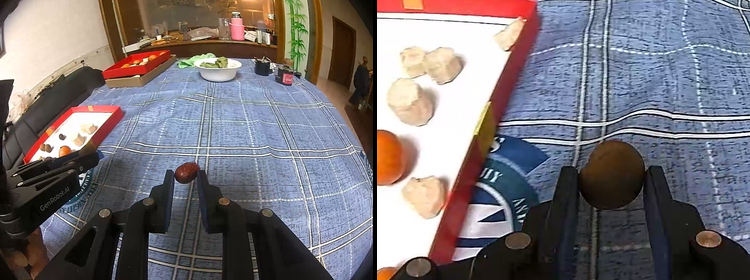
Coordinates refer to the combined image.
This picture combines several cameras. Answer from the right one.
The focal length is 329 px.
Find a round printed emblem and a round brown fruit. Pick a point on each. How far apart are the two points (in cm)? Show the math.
Round printed emblem: pixel (500, 195), depth ≈ 17.8 cm
Round brown fruit: pixel (611, 180), depth ≈ 11.3 cm
Difference in the image plane ≈ 6.9 cm
Depth difference = 17.8 - 11.3 = 6.5 cm
Distance = √(difference in the image plane² + depth difference²) = √(6.9² + 6.5²) = 9.5 cm
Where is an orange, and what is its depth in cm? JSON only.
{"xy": [381, 156], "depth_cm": 15.5}
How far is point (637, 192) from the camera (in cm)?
11.8
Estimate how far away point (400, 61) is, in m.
0.230
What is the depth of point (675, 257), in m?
0.075
